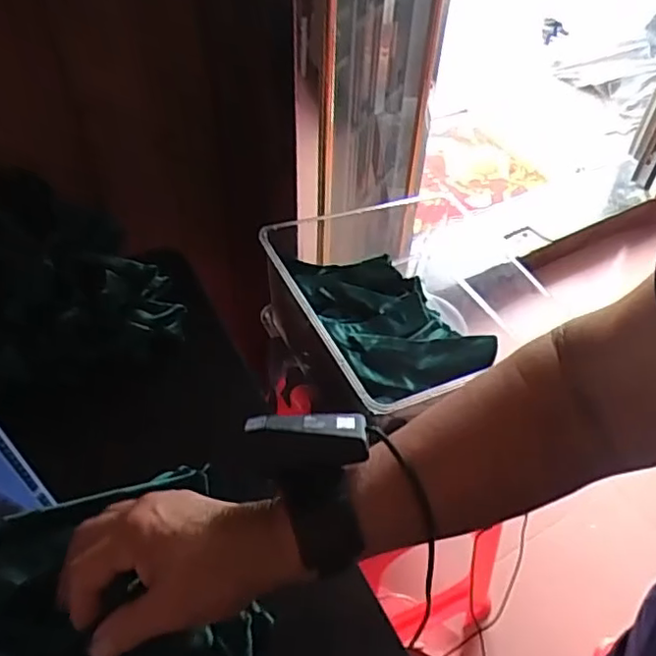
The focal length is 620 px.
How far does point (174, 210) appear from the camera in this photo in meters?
0.970

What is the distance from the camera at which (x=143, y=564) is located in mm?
335

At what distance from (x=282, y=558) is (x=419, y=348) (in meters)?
0.438

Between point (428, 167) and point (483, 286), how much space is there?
681 millimetres

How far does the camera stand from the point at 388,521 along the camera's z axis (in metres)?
0.355

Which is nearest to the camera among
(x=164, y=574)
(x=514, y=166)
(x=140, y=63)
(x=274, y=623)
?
(x=164, y=574)

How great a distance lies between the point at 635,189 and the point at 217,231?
5.197ft

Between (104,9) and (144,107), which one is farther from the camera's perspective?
(144,107)

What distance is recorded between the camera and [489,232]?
1.813 meters

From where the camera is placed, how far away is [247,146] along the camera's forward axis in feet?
3.007

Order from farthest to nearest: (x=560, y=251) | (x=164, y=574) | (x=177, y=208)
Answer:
(x=560, y=251)
(x=177, y=208)
(x=164, y=574)

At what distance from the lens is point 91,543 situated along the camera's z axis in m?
0.348

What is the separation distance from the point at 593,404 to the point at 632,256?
174.2cm

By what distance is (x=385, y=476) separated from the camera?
35.3 centimetres

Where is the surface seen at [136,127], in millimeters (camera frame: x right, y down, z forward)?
(-262, -274, 841)

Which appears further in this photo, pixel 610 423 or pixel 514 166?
pixel 514 166

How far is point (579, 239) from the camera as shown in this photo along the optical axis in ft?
6.212

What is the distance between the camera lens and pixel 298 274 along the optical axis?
0.793m

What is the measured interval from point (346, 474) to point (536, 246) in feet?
5.463

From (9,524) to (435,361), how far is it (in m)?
0.470

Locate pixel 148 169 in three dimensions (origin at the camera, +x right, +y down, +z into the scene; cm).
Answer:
(-26.4, -23.4, 90.6)

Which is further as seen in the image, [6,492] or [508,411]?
[6,492]

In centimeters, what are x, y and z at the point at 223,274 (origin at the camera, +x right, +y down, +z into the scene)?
(-18.4, -9.4, 108.0)
